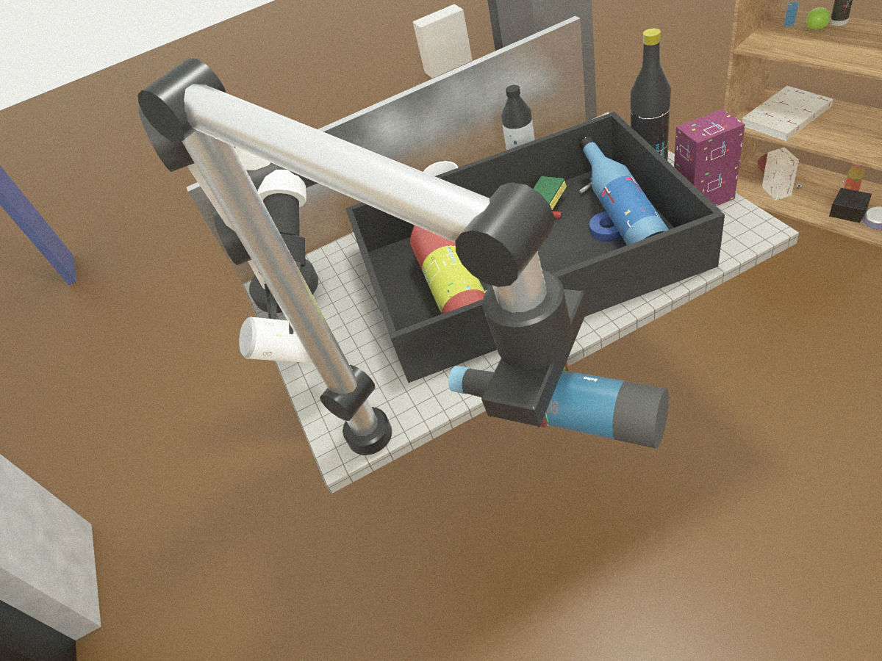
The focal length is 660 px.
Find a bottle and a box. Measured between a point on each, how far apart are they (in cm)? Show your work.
Bottle: pixel (591, 405), depth ~ 65.5 cm
Box: pixel (711, 154), depth ~ 121.9 cm
Offset across the image ~ 52.7 cm
Depth offset = 121.9 - 65.5 = 56.4 cm
Distance = sqrt(offset across the image**2 + depth offset**2) = sqrt(52.7**2 + 56.4**2) = 77.2 cm
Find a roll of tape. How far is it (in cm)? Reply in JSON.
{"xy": [603, 231], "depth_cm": 130.2}
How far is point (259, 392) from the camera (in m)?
2.311
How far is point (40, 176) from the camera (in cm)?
379.1
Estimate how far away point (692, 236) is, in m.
1.133
